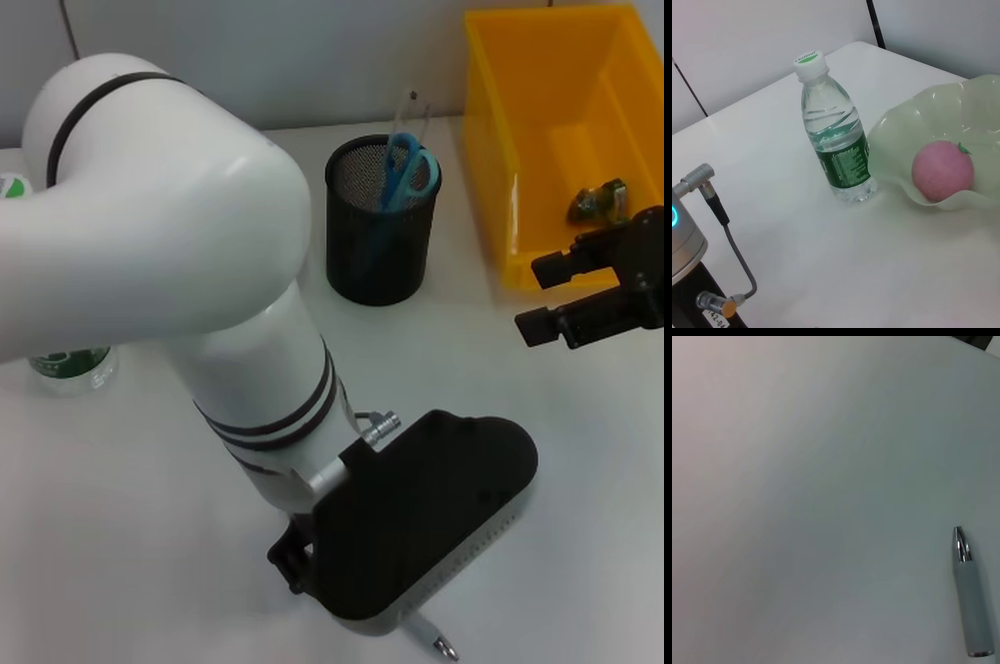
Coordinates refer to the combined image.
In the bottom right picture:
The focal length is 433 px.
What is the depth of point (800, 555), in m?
0.220
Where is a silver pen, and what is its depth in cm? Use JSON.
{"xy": [970, 596], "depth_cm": 19.7}
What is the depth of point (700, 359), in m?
0.246
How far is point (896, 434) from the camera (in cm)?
21.8
